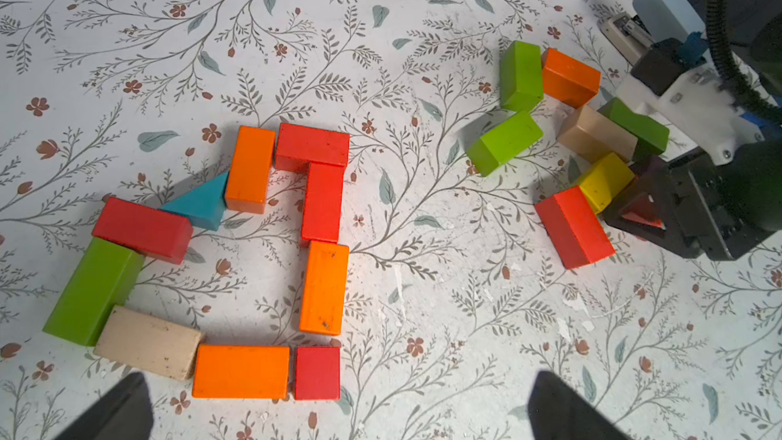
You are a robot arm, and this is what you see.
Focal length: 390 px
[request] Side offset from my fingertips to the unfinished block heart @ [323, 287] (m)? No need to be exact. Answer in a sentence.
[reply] Measured left/right from the fingertips, the unfinished block heart @ [323, 287] sits 0.01 metres left.
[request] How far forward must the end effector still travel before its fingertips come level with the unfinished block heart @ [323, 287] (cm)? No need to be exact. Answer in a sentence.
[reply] Looking down the gripper's axis, the fingertips are behind the unfinished block heart @ [323, 287] by 15 centimetres.
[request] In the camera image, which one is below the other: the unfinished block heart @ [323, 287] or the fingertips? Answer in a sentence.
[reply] In the camera image, the fingertips are below the unfinished block heart @ [323, 287].
